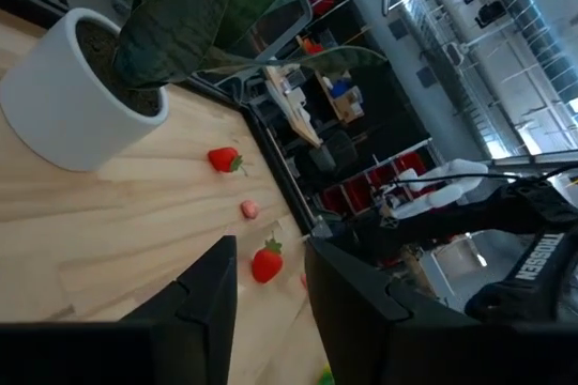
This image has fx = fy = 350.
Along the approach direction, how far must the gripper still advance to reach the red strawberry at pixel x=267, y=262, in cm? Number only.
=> 29.9
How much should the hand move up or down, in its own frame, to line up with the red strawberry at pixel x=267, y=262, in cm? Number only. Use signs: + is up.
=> -18.1
